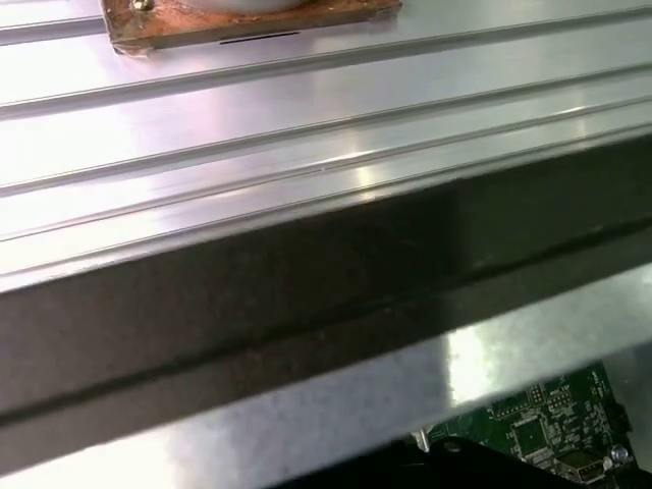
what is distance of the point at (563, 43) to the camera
~10 in

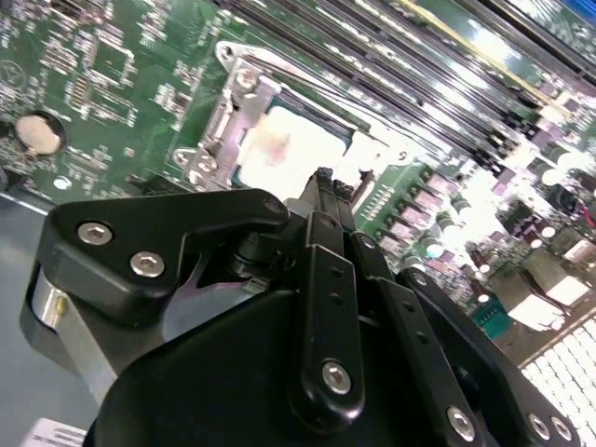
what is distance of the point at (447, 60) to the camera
~6 in

